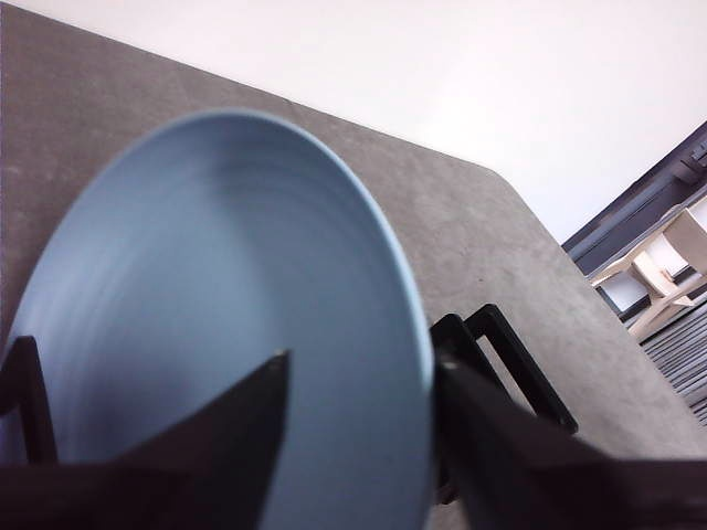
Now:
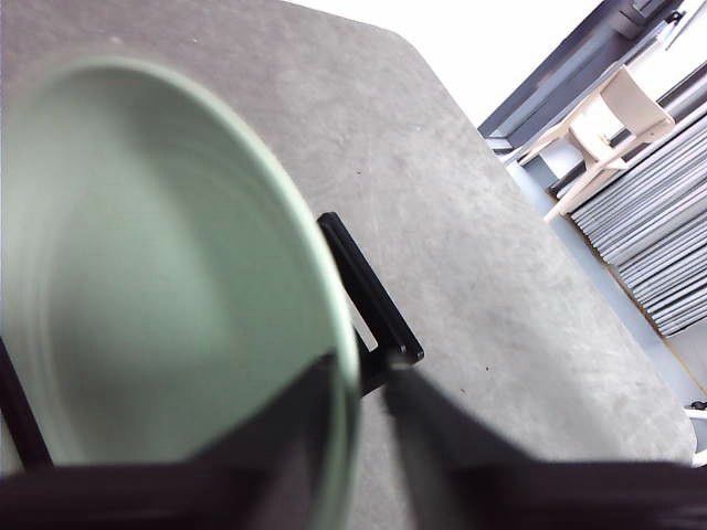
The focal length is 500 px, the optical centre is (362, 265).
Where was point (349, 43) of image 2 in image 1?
[461, 177]
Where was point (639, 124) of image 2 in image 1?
[703, 263]
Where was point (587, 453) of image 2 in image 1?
out of view
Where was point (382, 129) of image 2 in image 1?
[493, 247]
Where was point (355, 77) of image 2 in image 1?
[468, 204]
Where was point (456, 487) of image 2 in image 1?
on the gripper
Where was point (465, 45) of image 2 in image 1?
[548, 183]
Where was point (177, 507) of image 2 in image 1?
on the gripper
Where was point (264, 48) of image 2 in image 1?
[404, 178]
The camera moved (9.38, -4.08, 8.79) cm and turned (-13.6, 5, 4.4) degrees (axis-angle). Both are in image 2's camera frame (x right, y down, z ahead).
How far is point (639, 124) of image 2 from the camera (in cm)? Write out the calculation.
In image 1: (703, 263)
Lens distortion: small
With the camera's turn undone = (703, 263) rotated by (13.6, -5, -4.4) degrees = (647, 121)
Parallax in x = 647 − 639 = 8 px, too small to triangulate
Estimated depth ≈ 246.8 cm
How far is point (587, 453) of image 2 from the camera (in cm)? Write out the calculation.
In image 1: out of view, so can't triangulate
Estimated depth ≈ 51.6 cm
